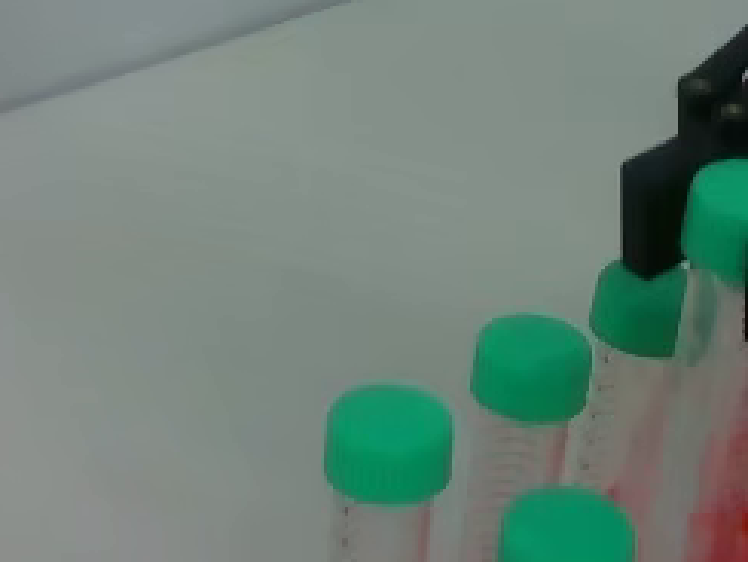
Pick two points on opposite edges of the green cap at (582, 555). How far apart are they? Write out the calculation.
Real size ≈ 2.0 cm
Edge pixels: (499, 555), (633, 555)
Apparent size = 633 - 499 = 134 px
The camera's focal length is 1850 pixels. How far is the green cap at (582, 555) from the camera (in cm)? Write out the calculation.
Distance from the camera = focal length * real size / apparent size = 1850 * 2.0 / 134 = 27.6 cm
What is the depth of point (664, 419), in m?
0.360
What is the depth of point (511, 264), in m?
0.608
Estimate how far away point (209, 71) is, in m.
0.712
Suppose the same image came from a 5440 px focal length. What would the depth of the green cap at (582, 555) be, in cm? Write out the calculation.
Distance from the camera = focal length * real size / apparent size = 5440 * 2.0 / 134 = 81.2 cm
